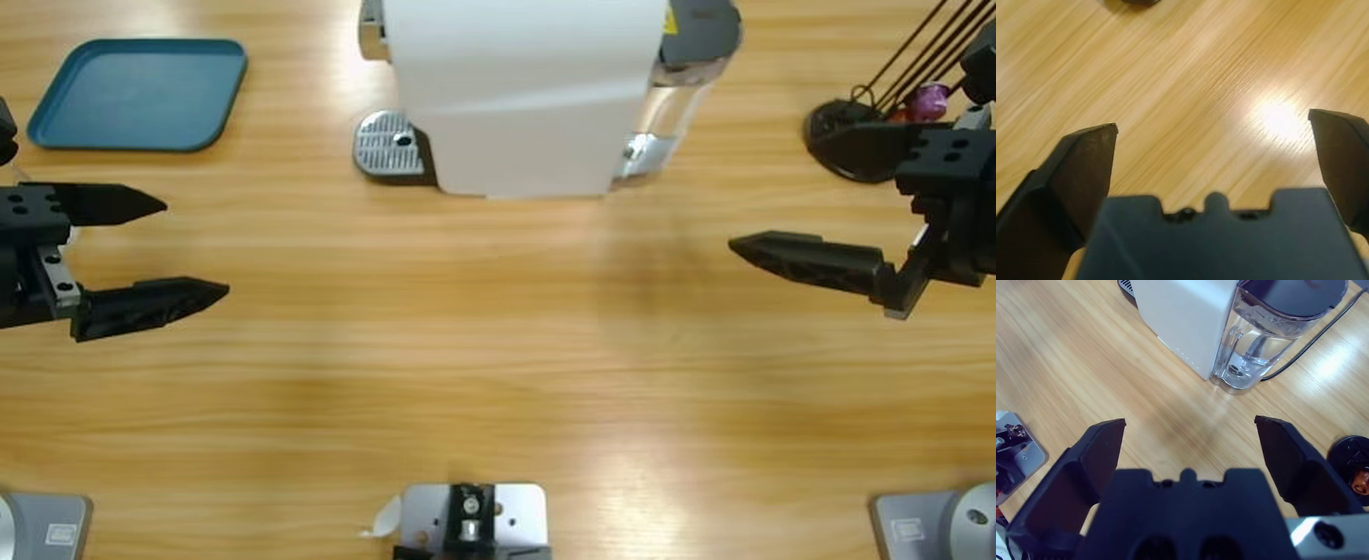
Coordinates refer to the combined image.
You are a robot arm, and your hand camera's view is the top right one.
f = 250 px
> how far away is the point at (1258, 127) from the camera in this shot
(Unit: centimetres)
It's roughly 25.5 cm from the lens.
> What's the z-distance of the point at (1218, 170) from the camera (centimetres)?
25.2 cm, roughly.
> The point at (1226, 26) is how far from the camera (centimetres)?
About 26.9 cm from the camera.
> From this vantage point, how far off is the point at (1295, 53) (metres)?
0.262 m from the camera.
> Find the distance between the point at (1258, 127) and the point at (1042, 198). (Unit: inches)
Best guess: 8.5 in.
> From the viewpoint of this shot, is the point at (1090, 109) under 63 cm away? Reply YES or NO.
YES
